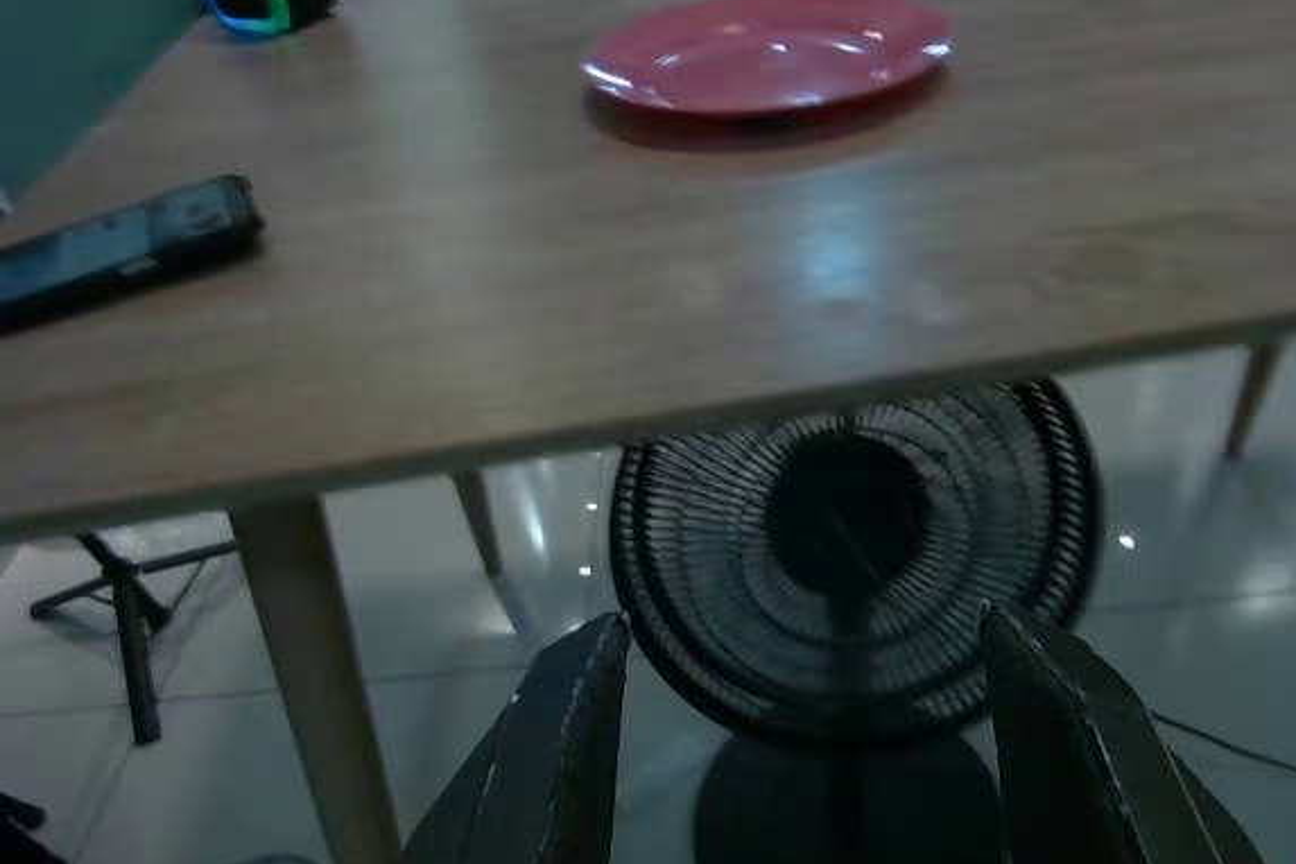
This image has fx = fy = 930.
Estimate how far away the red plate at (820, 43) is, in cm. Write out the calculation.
Physical span ≈ 19.0 cm
Edge pixels: (585, 76), (949, 26)
Span in pixels = √((949 − 585)² + (76 − 26)²) = 367 px
Depth = focal length × physical span / span in pixels = 930 × 19.0 / 367 = 48.1 cm
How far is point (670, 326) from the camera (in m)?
0.316
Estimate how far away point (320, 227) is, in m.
0.431
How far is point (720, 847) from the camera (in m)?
0.904
